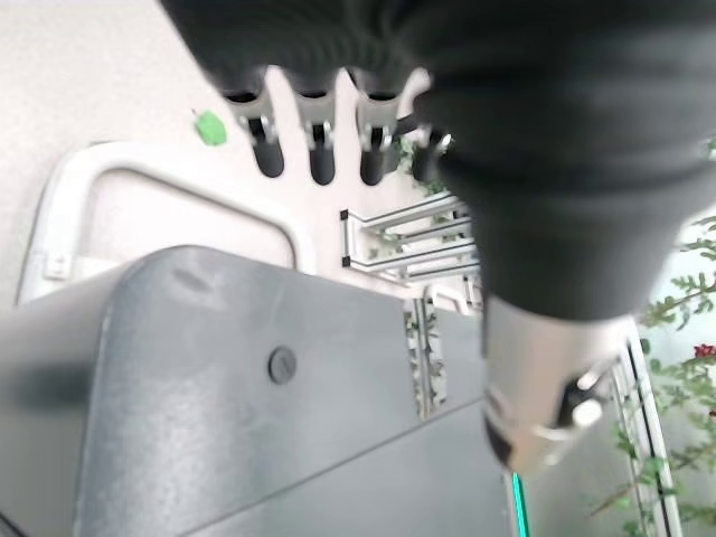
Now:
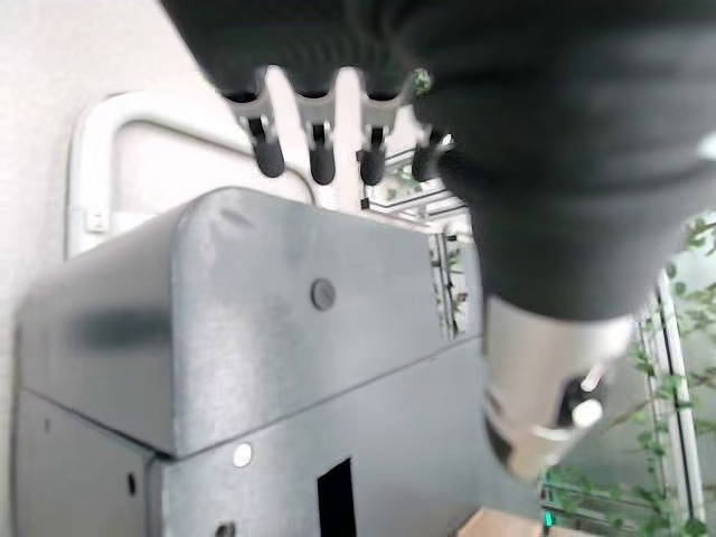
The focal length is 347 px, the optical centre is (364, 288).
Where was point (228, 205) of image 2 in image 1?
[182, 264]
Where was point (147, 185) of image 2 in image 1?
[120, 231]
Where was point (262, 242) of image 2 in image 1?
[218, 305]
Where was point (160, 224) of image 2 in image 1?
[104, 281]
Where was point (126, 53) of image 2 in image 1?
[120, 106]
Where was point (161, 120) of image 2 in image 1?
[146, 170]
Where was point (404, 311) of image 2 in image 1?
[375, 382]
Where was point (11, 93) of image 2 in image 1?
out of view
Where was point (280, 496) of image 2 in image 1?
out of view
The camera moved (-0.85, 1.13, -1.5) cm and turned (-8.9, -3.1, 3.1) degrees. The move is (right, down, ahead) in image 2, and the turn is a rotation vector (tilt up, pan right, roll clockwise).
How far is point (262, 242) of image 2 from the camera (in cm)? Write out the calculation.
Same point in image 1: (218, 305)
Lens distortion: small
With the camera's turn undone = (218, 305) rotated by (8.9, 3.1, -3.1) degrees = (239, 258)
Parallax in x = 239 - 262 = -23 px
Pixels from centre = 239 - 364 = -125 px
Depth = (focal length * move right - pixels from centre * move ahead) / parallax = (347 * (-0.85) - (-125) * (-1.5)) / (-23) = (-294.95 - 187.5) / (-23) = -482.45 / (-23) = 21.0 cm
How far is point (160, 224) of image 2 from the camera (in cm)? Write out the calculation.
Same point in image 1: (104, 281)
Lens distortion: small
With the camera's turn undone = (104, 281) rotated by (8.9, 3.1, -3.1) degrees = (128, 241)
Parallax in x = 128 - 160 = -32 px
Pixels from centre = 128 - 364 = -236 px
Depth = (focal length * move right - pixels from centre * move ahead) / parallax = (347 * (-0.85) - (-236) * (-1.5)) / (-32) = (-294.95 - 354) / (-32) = -648.95 / (-32) = 20.3 cm
